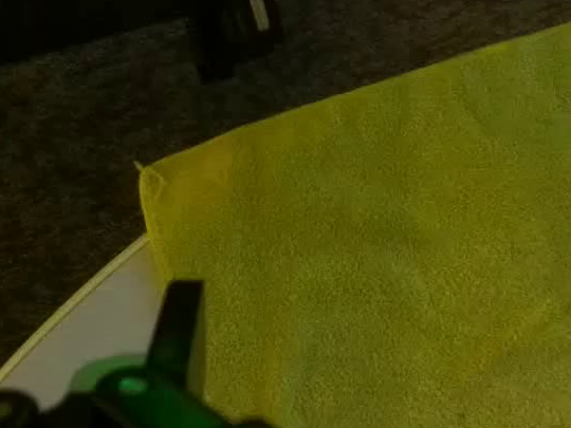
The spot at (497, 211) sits 49.2 cm from the camera.
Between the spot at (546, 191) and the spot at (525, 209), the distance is 1.8 cm.
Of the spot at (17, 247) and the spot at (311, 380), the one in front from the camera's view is the spot at (311, 380).
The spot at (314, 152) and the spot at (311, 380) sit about 14.0 cm from each other.
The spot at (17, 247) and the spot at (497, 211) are 89.4 cm apart.
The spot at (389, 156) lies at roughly 47.1 cm from the camera.
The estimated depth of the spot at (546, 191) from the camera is 49.8 cm.
